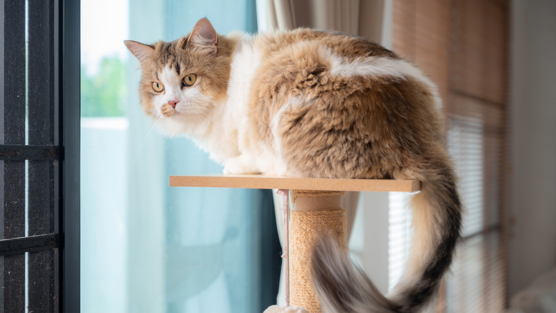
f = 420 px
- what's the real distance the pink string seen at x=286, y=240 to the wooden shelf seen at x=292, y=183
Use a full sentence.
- A string stretched from the pink string seen at x=286, y=240 to the wooden shelf seen at x=292, y=183 would measure 12.8 cm.
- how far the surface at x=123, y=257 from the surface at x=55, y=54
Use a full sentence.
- Going straight from the surface at x=123, y=257 to the surface at x=55, y=54 covers 41.3 cm.
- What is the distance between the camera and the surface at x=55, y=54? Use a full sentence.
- The distance between the lens and the surface at x=55, y=54 is 72.1 cm.
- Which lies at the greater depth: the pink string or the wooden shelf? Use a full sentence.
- Between the pink string and the wooden shelf, the more distant from the lens is the pink string.
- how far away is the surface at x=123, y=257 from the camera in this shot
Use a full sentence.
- The distance from the camera to the surface at x=123, y=257 comes out to 85.7 cm.
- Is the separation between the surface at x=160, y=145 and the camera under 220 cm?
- Yep
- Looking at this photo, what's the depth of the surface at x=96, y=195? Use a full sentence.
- From the lens, the surface at x=96, y=195 is about 81.7 cm away.
